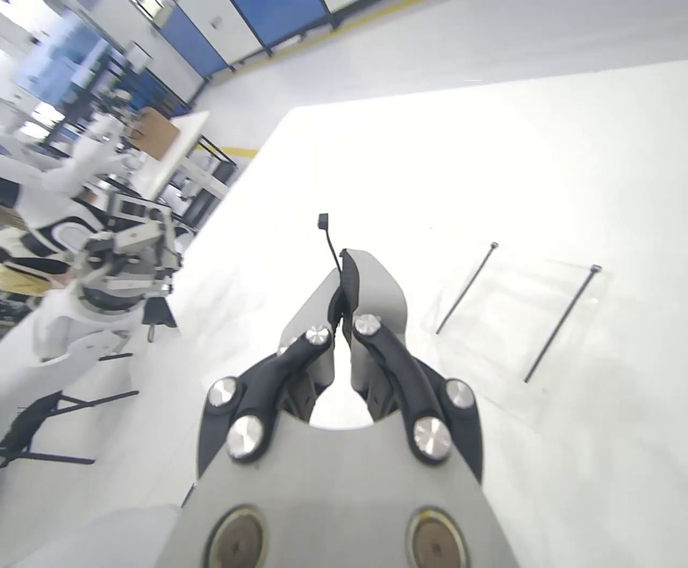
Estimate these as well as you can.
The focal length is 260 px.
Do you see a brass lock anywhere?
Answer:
no
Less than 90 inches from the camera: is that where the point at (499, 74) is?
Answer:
yes
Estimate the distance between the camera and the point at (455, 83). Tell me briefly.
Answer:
About 50.9 inches from the camera.
